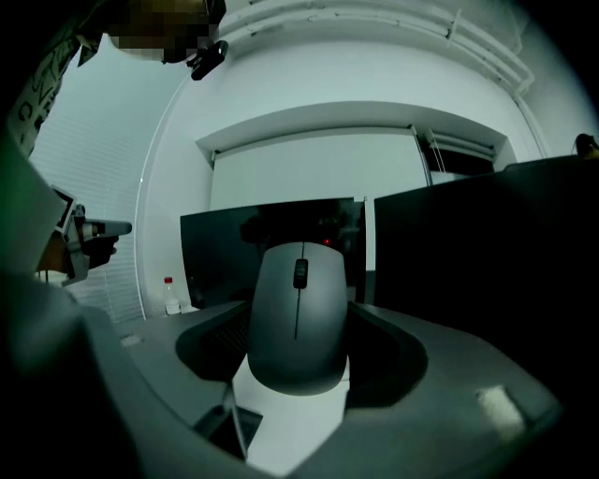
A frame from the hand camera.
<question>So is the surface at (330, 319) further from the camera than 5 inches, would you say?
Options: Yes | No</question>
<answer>No</answer>
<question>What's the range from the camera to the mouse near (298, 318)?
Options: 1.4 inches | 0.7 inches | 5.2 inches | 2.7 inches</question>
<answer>2.7 inches</answer>
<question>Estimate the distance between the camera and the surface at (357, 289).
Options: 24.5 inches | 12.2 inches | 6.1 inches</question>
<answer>12.2 inches</answer>
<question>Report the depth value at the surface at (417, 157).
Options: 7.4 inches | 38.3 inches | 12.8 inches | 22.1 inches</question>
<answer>22.1 inches</answer>
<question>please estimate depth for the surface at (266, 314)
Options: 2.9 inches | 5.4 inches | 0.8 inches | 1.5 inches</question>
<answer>2.9 inches</answer>
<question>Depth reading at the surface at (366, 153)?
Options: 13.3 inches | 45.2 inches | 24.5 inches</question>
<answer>24.5 inches</answer>
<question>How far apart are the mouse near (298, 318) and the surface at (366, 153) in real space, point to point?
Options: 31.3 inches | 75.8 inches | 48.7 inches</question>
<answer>31.3 inches</answer>
